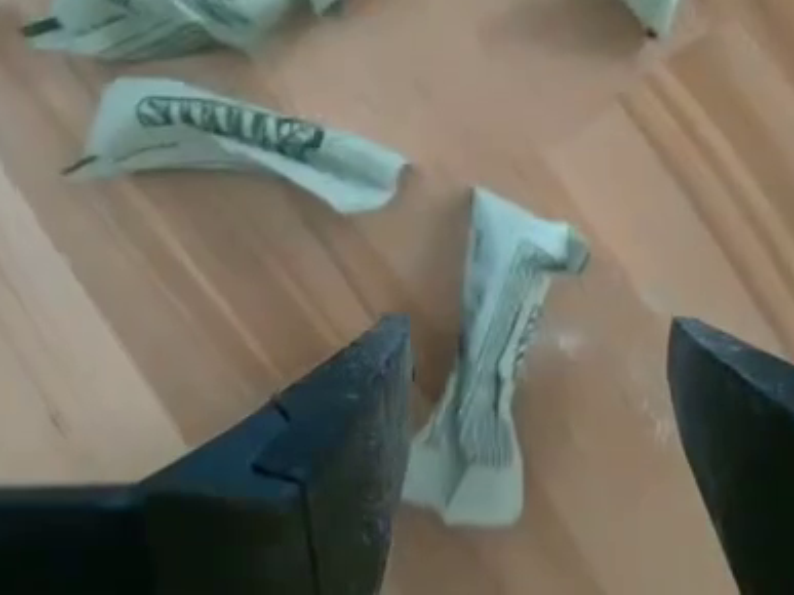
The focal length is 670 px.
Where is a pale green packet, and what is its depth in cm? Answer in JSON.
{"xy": [169, 126], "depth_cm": 12.2}
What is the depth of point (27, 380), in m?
0.13
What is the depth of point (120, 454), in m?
0.13
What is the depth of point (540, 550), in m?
0.12
